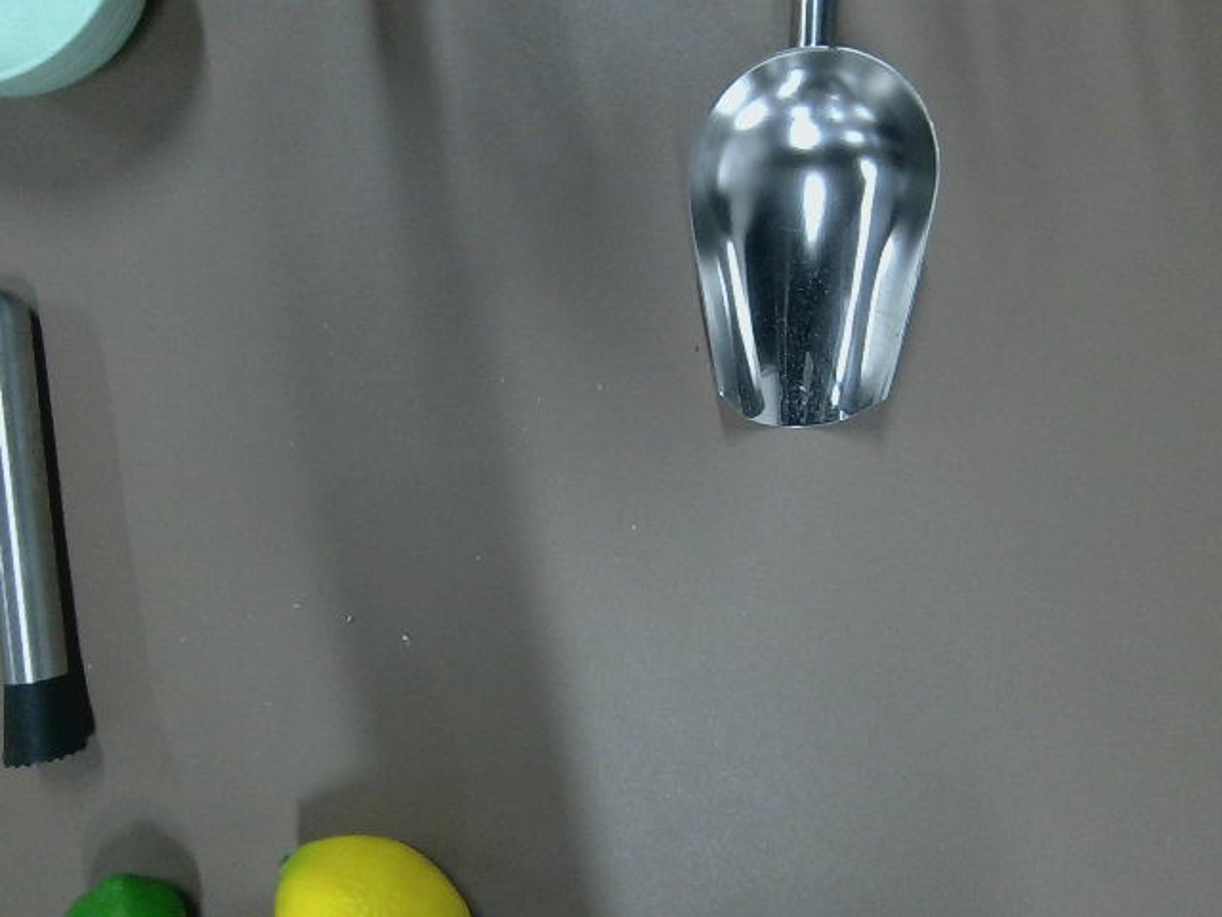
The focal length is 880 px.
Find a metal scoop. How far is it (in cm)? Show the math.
Location: (820, 230)
Edge pixels: (692, 213), (932, 213)
Apparent size = 932 - 692 = 240 px
Real size ≈ 9.3 cm
Distance from the camera = focal length * real size / apparent size = 880 * 9.3 / 240 = 34.1 cm
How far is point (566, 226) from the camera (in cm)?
38.4
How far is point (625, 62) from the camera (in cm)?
38.1
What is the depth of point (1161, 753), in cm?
37.7
